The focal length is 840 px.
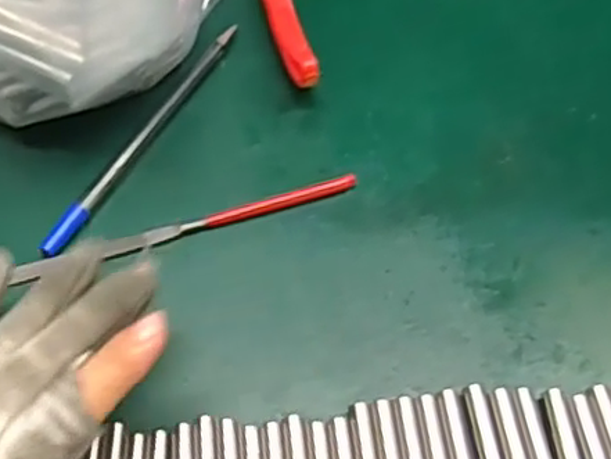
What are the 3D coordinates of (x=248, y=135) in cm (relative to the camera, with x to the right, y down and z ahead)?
(-2.6, -4.2, 37.7)

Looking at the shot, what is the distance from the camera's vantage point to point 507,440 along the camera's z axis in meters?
0.295

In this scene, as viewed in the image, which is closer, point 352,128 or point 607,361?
point 607,361

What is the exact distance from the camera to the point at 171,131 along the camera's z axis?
0.378 meters

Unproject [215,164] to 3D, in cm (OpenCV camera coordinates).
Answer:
(-4.0, -2.9, 36.8)

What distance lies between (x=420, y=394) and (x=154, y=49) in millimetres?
178

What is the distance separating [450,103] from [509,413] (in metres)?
0.144

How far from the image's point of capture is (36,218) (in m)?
0.370

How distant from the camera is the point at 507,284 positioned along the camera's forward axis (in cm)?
33.4

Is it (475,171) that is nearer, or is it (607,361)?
(607,361)

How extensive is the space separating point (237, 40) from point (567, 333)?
0.197m

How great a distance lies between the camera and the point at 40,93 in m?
0.343

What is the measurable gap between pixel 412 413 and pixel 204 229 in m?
0.111

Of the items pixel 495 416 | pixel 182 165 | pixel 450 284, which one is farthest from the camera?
pixel 182 165

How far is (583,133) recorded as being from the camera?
369 mm

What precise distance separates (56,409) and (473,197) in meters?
0.191

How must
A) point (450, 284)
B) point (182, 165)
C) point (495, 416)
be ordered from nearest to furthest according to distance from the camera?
point (495, 416), point (450, 284), point (182, 165)

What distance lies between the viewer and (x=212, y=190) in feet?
1.178

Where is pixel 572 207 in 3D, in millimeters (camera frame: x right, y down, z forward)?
(108, -9, 352)

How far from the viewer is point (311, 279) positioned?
0.334 metres

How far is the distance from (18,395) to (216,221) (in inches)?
4.71

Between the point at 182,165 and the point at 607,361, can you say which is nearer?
the point at 607,361

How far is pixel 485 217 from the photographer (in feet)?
1.145
